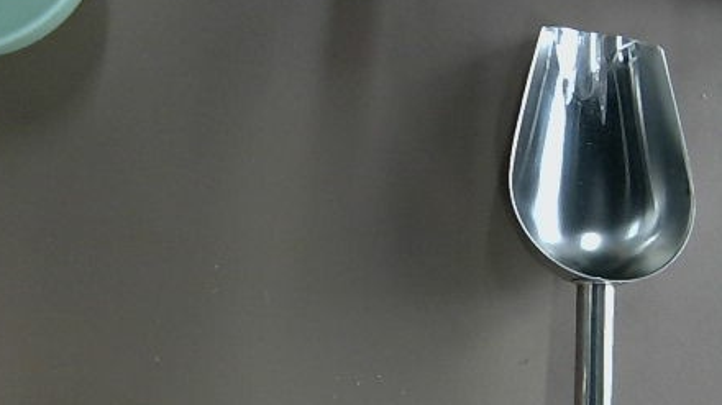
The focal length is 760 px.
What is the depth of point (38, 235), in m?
0.380
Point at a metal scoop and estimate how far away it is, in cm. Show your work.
Location: (601, 191)
Endpoints: (546, 260), (689, 235)
Span in the image = sqrt((689 - 546)^2 + (260 - 235)^2) = 145 px
Physical span: about 7.2 cm
Distance from the camera = focal length * physical span / span in the image = 760 * 7.2 / 145 = 37.7 cm
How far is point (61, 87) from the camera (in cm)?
38.8
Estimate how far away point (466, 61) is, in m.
0.420
